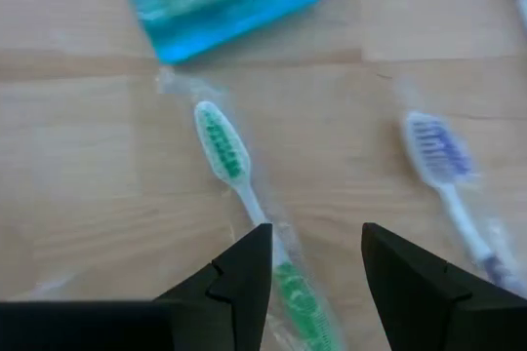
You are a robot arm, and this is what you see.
**Question:** How distant is the purple-headed toothbrush located at (434, 148) from the gripper fingertips? Spell it out.
**Answer:** six centimetres

**Question:** L/R offset to the blue tube located at (216, 19) from the tips? Spell it out.
**Answer:** left: four centimetres

**Question:** quick check: the green-handled toothbrush located at (255, 211) left or right of the tool tip
**Answer:** left

